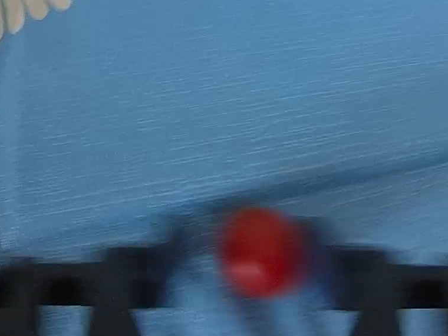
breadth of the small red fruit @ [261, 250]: 3.0 cm
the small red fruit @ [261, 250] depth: 13.1 cm
